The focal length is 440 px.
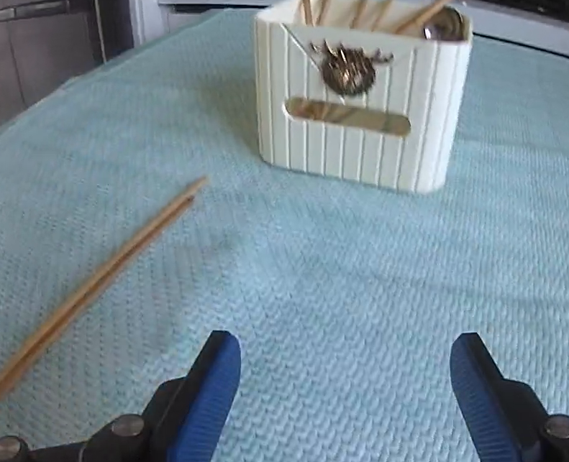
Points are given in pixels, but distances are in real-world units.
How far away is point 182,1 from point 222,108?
0.592 m

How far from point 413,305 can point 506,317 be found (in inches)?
2.31

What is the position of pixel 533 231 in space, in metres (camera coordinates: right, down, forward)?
(0.190, 0.001, 0.301)

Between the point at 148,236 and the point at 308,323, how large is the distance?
0.135m

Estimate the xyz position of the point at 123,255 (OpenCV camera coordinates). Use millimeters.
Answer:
(-112, 17, 292)

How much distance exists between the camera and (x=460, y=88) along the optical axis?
0.285 meters

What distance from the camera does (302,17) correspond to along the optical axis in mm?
370

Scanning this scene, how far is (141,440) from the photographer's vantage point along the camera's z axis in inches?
2.91

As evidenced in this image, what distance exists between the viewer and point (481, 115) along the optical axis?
17.68 inches

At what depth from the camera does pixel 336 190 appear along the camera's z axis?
343mm

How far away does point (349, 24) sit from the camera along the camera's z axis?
376 millimetres

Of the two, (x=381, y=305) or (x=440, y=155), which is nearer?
(x=381, y=305)

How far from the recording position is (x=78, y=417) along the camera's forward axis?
0.200 metres

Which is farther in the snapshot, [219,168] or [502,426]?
[219,168]

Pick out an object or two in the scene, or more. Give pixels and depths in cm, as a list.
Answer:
- holder [362, 98]: 30.1 cm

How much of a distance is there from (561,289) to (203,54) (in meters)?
0.567

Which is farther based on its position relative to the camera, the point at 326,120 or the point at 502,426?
the point at 326,120

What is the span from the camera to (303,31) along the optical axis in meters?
0.285
